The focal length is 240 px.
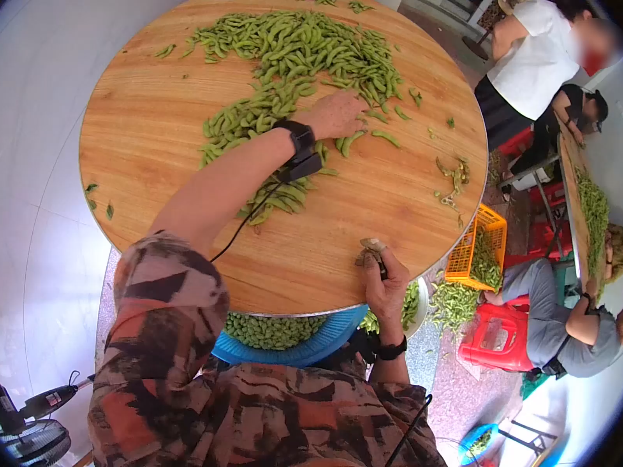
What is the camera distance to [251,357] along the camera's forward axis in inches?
15.21

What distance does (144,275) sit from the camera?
6.62 inches

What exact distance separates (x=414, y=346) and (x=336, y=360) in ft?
3.103

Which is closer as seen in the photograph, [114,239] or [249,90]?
[114,239]

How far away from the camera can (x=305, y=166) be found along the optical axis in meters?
0.330

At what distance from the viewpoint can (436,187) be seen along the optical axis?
438 millimetres

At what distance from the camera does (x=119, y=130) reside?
36.9cm

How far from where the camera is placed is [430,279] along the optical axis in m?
1.212

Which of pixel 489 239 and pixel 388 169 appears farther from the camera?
pixel 489 239

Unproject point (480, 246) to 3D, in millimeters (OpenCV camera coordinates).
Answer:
(1048, 89, 1207)

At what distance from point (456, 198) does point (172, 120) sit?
62.2cm

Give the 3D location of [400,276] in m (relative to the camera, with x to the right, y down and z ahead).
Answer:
(0.128, 0.062, 0.323)

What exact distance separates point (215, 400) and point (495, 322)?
1909 mm

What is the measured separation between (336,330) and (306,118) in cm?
37.9

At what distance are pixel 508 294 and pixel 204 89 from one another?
161.9 centimetres

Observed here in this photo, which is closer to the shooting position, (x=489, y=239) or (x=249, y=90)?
(x=249, y=90)

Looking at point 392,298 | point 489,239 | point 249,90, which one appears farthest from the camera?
point 489,239

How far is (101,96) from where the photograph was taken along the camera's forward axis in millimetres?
371

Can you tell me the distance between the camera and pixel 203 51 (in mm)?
423

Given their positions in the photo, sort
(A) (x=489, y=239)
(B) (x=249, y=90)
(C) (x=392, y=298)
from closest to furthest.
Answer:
1. (C) (x=392, y=298)
2. (B) (x=249, y=90)
3. (A) (x=489, y=239)

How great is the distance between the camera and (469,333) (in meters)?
1.211

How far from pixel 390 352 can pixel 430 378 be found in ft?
3.907

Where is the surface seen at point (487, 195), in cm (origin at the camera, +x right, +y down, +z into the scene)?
(129.1, -25.7, 137.4)
